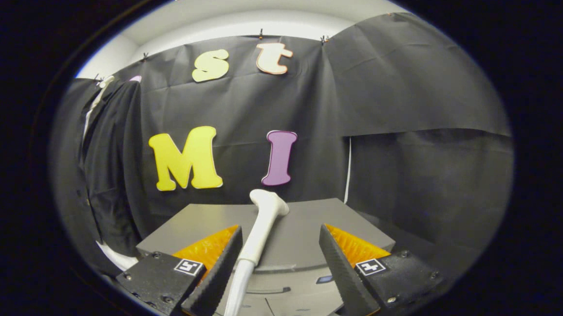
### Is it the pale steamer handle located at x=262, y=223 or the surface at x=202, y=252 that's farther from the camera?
The pale steamer handle located at x=262, y=223 is the more distant one.

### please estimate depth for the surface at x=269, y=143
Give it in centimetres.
Depth: 68.3 centimetres.

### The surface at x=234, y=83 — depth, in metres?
It's about 0.631 metres away.

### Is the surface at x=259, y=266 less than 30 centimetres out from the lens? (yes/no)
yes

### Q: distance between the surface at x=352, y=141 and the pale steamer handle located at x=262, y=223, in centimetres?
That's roughly 58.6 centimetres.

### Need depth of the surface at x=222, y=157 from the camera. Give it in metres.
0.646 metres, roughly.

